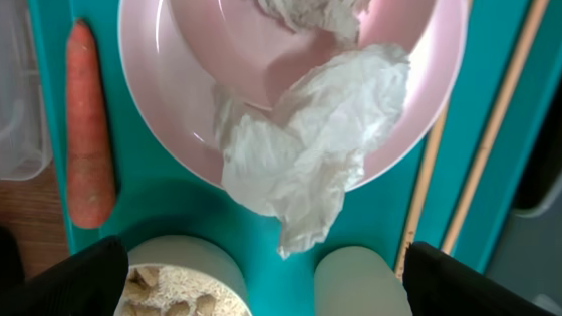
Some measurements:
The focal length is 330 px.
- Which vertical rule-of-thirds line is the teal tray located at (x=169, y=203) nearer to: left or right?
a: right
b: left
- b
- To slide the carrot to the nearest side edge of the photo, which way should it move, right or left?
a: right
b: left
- b
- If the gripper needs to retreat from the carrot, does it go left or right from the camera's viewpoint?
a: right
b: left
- a
